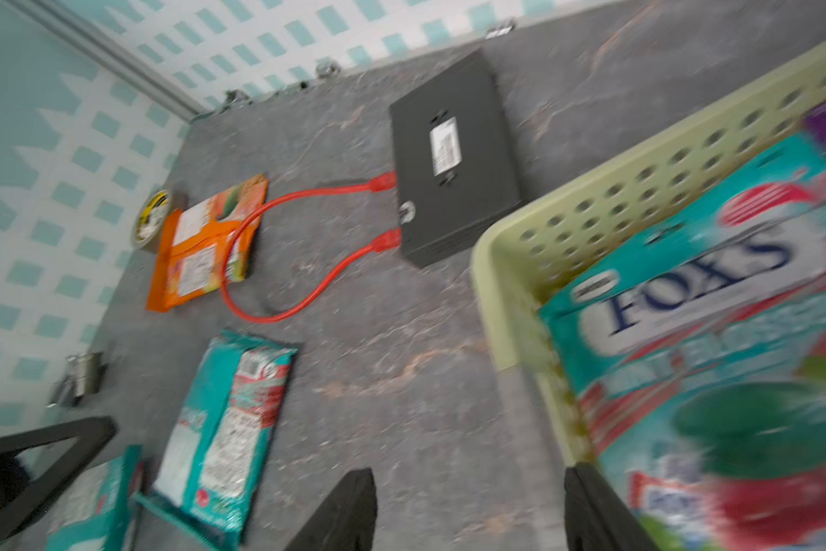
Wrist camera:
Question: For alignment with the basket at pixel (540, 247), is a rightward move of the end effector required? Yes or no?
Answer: yes

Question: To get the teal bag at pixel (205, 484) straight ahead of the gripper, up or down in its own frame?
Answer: For pointing at the teal bag at pixel (205, 484), the required vertical shift in the tool frame is down.

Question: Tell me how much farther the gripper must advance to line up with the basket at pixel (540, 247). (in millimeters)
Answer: It's 118 mm.

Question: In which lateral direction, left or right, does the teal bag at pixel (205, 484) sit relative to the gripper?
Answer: Easy: left.

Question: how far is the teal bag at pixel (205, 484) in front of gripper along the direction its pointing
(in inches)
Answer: The teal bag at pixel (205, 484) is 5.8 in ahead.

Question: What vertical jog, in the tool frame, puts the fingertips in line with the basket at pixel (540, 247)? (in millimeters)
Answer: The up/down move of the end effector in its own frame that lines it up with the basket at pixel (540, 247) is 20 mm up.

